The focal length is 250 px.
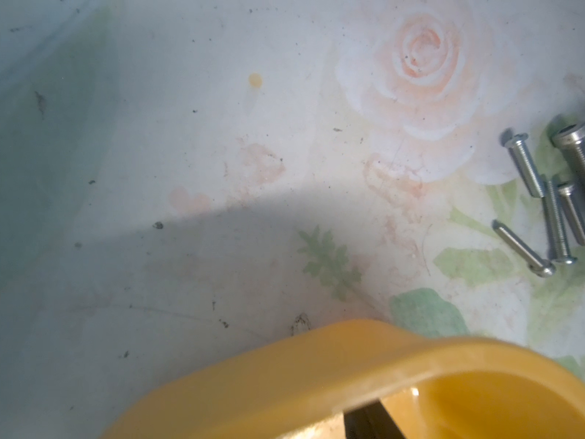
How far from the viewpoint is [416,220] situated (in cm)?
11.8

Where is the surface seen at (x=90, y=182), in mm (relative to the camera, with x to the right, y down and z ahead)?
(-78, -13, 98)

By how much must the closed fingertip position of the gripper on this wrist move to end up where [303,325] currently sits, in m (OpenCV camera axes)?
(0.003, -0.012, 0.014)

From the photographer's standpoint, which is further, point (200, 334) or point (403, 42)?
point (403, 42)

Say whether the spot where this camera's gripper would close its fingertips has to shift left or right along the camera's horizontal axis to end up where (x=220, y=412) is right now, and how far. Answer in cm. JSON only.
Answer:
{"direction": "left", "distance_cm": 2.0}

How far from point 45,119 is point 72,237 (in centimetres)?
4.3

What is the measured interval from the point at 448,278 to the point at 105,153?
16.0 centimetres

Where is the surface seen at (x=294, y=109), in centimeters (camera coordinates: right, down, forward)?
(0.1, -4.6, 11.3)

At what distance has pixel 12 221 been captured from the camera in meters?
0.093

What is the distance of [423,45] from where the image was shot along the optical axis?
0.125 metres

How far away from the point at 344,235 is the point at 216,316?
6.4 cm

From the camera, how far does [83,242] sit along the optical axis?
0.316 ft

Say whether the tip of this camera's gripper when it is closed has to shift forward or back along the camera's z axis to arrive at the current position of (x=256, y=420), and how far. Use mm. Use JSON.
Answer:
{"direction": "back", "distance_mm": 45}

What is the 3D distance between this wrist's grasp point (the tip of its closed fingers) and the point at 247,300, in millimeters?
34

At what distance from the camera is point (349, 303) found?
4.31 inches

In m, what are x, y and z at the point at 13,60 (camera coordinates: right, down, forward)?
(-0.104, -0.055, 0.098)

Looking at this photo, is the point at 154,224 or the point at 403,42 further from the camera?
the point at 403,42

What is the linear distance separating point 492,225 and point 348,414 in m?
0.111

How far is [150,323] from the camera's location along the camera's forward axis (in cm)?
9.7

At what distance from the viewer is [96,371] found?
0.093 metres

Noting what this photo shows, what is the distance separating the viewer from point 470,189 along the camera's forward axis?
123 millimetres

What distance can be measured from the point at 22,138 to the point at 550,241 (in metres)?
0.244

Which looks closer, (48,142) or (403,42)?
(48,142)

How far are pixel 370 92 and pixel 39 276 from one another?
0.154 metres

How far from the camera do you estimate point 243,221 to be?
106mm
